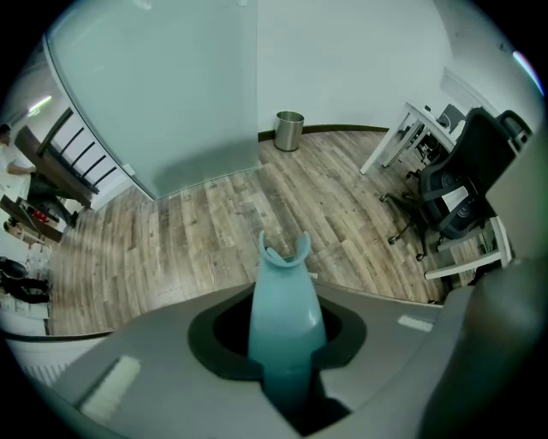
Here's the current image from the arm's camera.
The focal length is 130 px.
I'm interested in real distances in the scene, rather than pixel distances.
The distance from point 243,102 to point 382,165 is 1.542 m.
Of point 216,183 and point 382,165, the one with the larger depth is point 382,165.
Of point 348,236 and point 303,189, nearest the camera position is point 348,236.
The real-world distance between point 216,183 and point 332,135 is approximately 1.404 m.
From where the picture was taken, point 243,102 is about 0.544 m away.
